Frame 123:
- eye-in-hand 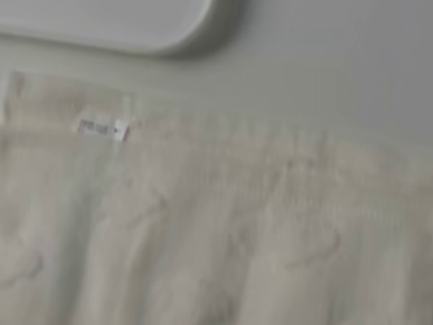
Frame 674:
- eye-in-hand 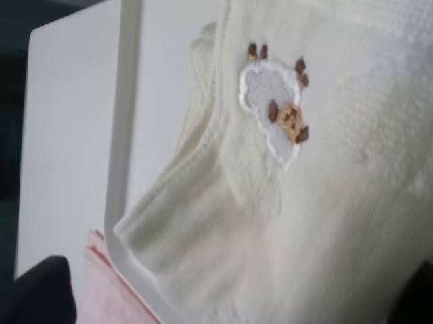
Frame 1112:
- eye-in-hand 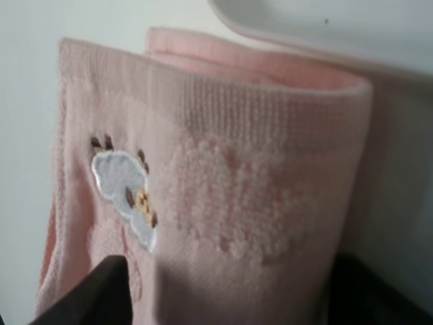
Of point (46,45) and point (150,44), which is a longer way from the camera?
point (46,45)
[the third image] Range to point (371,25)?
9.3cm
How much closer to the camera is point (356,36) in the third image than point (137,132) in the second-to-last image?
19.1cm
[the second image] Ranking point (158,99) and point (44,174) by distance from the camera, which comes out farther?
point (44,174)
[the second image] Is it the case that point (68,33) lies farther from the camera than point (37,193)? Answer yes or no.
no
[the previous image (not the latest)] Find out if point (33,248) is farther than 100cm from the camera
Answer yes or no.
no
